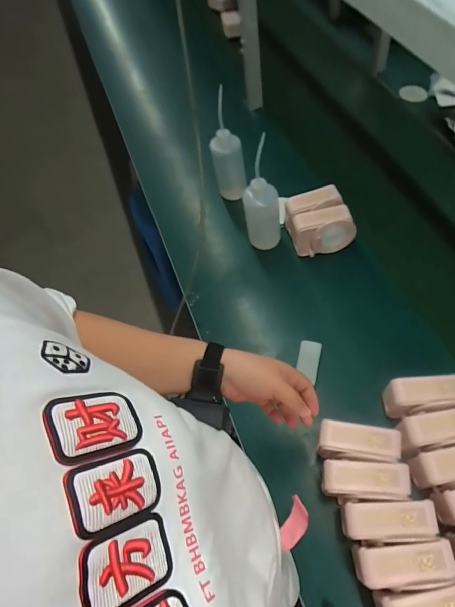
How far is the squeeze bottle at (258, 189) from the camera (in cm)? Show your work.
Opposite edges: (261, 135), (278, 243)
Real span ≈ 23.5 cm
Span in the image = sqrt((278 - 261)^2 + (243 - 135)^2) = 109 px
Focal length ≈ 370 px
Depth = focal length * real span / span in the image = 370 * 23.5 / 109 = 79.8 cm
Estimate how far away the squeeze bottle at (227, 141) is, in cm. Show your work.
Opposite edges: (219, 87), (243, 195)
Real span ≈ 26.6 cm
Span in the image = sqrt((243 - 219)^2 + (195 - 87)^2) = 111 px
Depth = focal length * real span / span in the image = 370 * 26.6 / 111 = 88.7 cm
